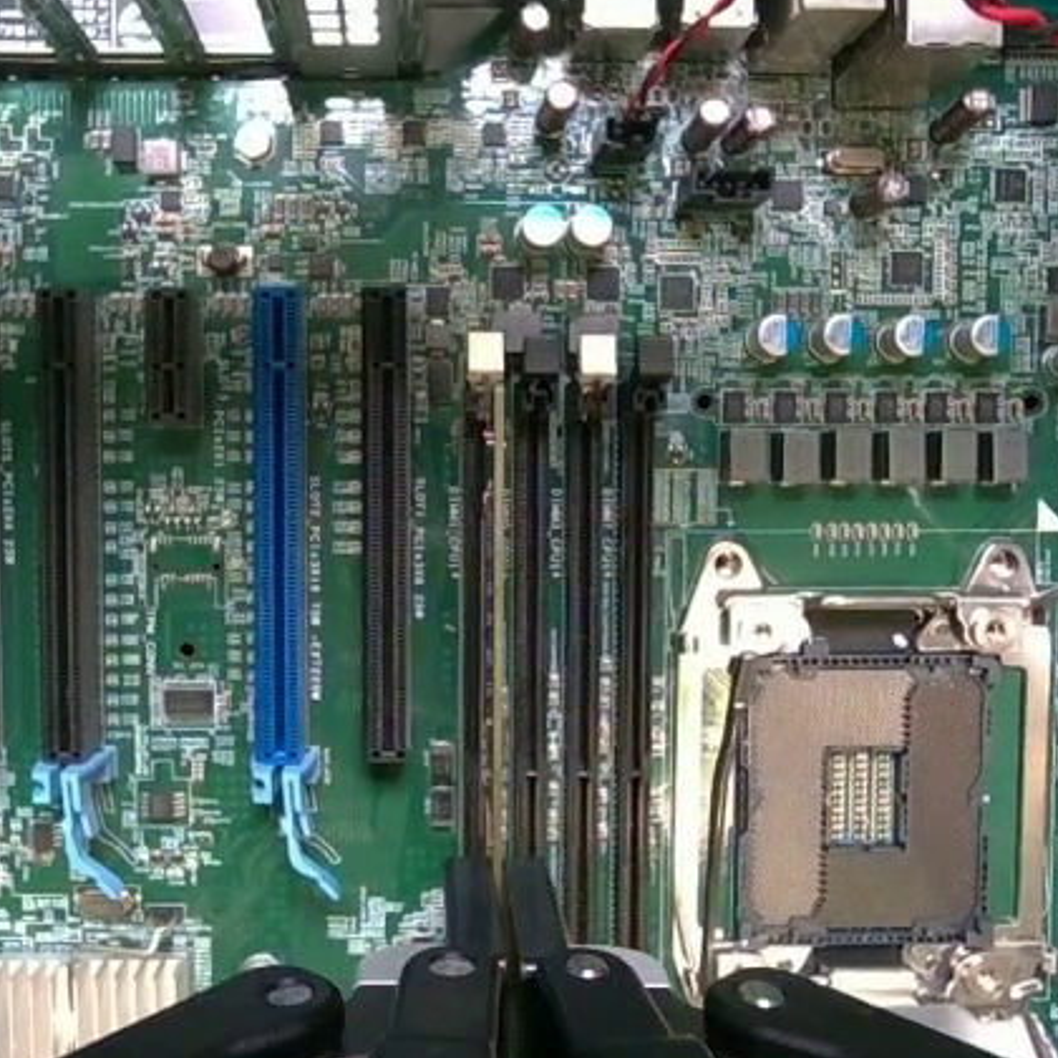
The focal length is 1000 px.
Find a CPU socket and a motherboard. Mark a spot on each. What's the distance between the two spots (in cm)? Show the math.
CPU socket: at (867, 794), depth ~ 19.9 cm
Motherboard: at (200, 227), depth ~ 19.5 cm
Gap across the image ~ 17.5 cm
Depth gap = 19.9 - 19.5 = 0.4 cm
Distance = sqrt(gap across the image**2 + depth gap**2) = sqrt(17.5**2 + 0.4**2) = 17.5 cm
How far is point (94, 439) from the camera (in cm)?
19.5
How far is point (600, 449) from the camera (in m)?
0.195
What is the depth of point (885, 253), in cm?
19.7
